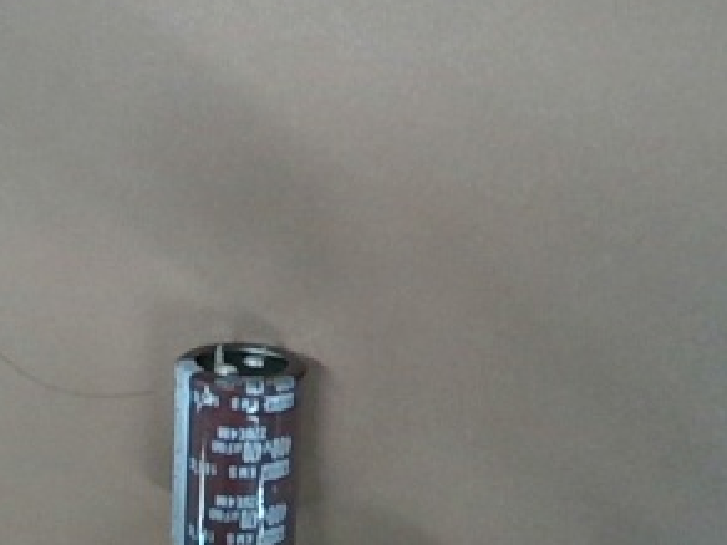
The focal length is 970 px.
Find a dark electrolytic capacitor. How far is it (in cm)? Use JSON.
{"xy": [240, 389], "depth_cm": 21.0}
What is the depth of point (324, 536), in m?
0.245
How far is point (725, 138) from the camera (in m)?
0.209
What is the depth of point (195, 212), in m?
0.232
